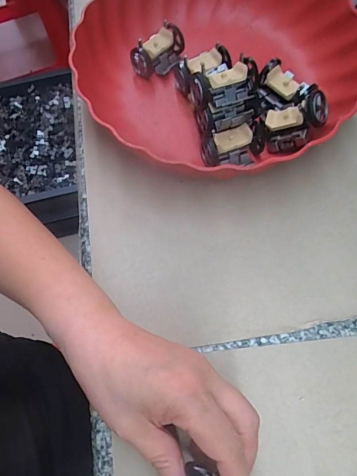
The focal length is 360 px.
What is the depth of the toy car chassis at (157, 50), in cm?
35.1
